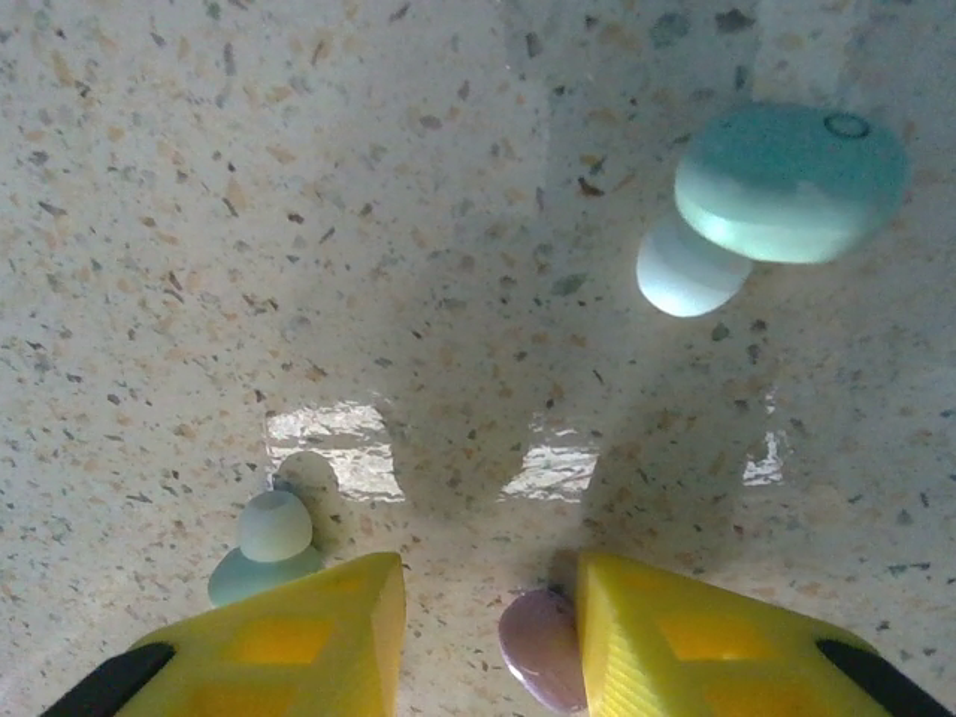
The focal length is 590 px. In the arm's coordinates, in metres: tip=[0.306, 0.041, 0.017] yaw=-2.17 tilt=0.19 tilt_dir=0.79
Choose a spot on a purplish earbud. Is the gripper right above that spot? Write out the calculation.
Purplish earbud: at (541, 650)
Where the gripper would land: (497, 546)
Offset right in the image: about 0.008 m
Offset up in the image: about -0.009 m
Image right, in the arm's axes = (cos(yaw), sin(yaw)) = (cos(-2.17), sin(-2.17)) = (-0.564, -0.826)
Image up, in the arm's axes = (-sin(yaw), cos(yaw)) = (0.826, -0.564)
Move = offset right * image right + offset up * image up = 0.008 * (-0.564, -0.826) + (-0.009) * (0.826, -0.564) = (-0.012, -0.002) m
Goal = tip + move = (0.306, 0.041) + (-0.012, -0.002) = (0.294, 0.039) m
Length of the move = sqrt((-0.012)^2 + (-0.002)^2) = 0.012 m
Lined up (within 0.02 m)? 0.012 < 0.02, so yes
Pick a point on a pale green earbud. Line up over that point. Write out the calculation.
Pale green earbud: at (272, 541)
Where the gripper would land: (497, 546)
Offset right in the image: about -0.037 m
Offset up in the image: about 0.004 m
Image right, in the arm's axes = (cos(yaw), sin(yaw)) = (cos(-2.17), sin(-2.17)) = (-0.564, -0.826)
Image up, in the arm's axes = (-sin(yaw), cos(yaw)) = (0.826, -0.564)
Move = offset right * image right + offset up * image up = -0.037 * (-0.564, -0.826) + 0.004 * (0.826, -0.564) = (0.024, 0.028) m
Goal = tip + move = (0.306, 0.041) + (0.024, 0.028) = (0.330, 0.069) m
Length of the move = sqrt(0.024^2 + 0.028^2) = 0.037 m
Already lined up (within 0.02 m)? 0.037 >= 0.02, so no
